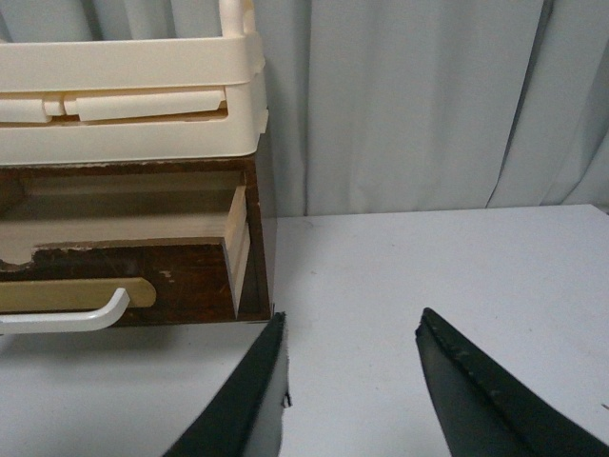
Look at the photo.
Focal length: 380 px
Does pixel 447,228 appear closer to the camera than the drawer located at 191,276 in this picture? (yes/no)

no

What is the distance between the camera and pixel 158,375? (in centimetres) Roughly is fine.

41 centimetres

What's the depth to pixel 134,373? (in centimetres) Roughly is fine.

42 centimetres

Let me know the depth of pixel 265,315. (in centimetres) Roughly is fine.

47 centimetres

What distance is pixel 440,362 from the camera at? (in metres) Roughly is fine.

0.09 metres

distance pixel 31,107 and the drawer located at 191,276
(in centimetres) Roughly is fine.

22 centimetres

